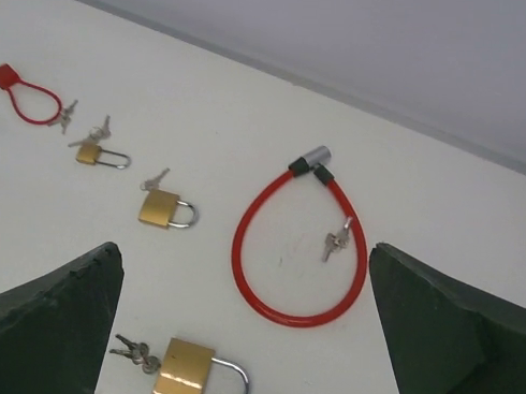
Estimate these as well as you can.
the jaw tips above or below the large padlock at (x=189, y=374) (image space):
above
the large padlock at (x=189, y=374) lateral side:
left
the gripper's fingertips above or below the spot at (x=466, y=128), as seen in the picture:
below
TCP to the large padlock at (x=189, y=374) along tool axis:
2.2 in
